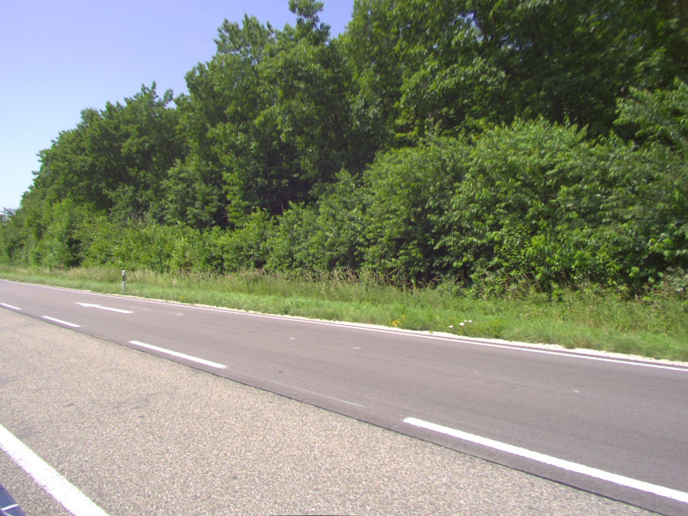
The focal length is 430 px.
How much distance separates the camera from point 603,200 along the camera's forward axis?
10.9 metres

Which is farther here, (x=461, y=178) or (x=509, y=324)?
(x=461, y=178)

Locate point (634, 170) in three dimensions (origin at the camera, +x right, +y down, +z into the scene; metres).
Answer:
(6.14, -1.79, 9.52)

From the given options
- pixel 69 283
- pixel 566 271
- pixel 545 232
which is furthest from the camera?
pixel 69 283

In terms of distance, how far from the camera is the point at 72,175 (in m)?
52.3

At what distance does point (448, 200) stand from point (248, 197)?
3294 centimetres

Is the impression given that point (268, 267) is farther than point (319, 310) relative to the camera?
Yes

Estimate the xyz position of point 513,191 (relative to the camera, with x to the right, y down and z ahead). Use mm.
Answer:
(4438, -1703, 11644)

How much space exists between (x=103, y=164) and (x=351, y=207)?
47581 mm

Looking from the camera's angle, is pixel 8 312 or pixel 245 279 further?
pixel 245 279

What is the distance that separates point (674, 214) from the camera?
35.5ft

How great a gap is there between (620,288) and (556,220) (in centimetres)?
247

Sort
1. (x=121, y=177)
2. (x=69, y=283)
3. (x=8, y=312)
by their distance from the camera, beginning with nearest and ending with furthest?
(x=8, y=312) → (x=69, y=283) → (x=121, y=177)

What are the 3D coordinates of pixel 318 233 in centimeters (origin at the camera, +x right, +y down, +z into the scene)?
(-102, -91, 1663)

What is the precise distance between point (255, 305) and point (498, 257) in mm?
7279

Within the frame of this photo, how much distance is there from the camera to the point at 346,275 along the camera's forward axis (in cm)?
1384

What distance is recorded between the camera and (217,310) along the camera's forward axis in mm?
13345

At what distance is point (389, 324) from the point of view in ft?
32.0

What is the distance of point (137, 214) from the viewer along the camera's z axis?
4842 centimetres

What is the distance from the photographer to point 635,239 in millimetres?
9967

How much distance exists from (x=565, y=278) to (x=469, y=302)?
2.48m

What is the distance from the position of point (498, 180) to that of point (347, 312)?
232 inches

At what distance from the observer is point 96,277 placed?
92.7 feet
